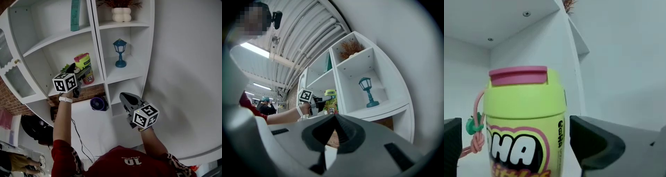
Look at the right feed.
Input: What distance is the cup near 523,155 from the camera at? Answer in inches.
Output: around 2.8 in
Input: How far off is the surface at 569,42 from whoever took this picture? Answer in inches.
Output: around 6.7 in
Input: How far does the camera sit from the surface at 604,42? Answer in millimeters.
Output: around 515 mm
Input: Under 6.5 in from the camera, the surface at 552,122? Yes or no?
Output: yes
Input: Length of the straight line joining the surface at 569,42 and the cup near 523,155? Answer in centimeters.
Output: around 16.5 cm
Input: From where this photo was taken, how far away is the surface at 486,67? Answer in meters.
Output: around 0.256 m
